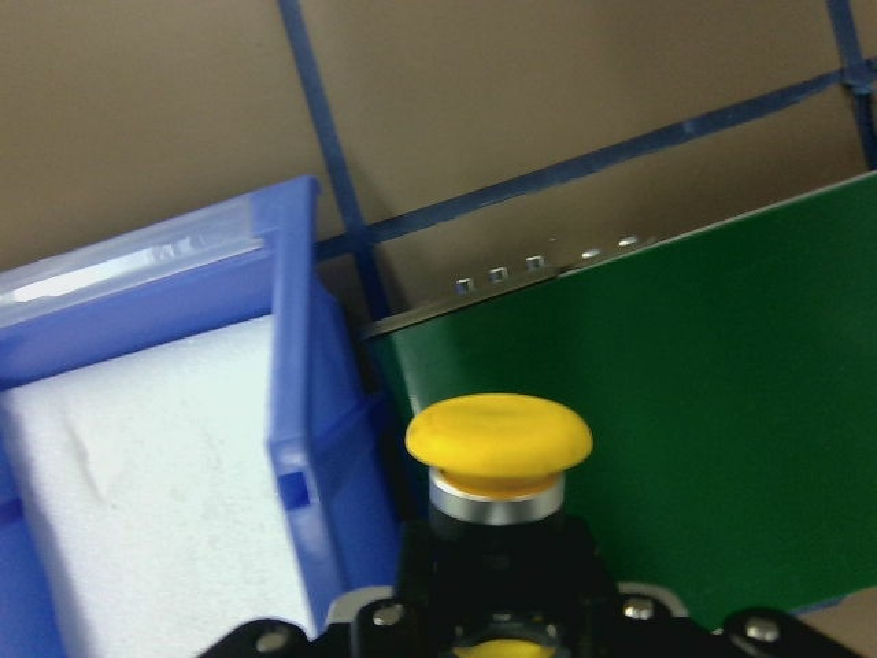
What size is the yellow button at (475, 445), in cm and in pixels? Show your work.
Actual size: about 4.3 cm
Edge pixels: (407, 445), (591, 445)
Size in the image = 591 - 407 = 184 px
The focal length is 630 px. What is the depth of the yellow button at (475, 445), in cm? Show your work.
Distance from the camera = focal length * actual size / size in the image = 630 * 4.3 / 184 = 14.7 cm
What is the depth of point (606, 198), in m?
0.29
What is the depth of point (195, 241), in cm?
23.5
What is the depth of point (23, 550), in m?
0.30
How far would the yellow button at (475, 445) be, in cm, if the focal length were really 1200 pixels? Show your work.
Distance from the camera = focal length * actual size / size in the image = 1200 * 4.3 / 184 = 28.0 cm
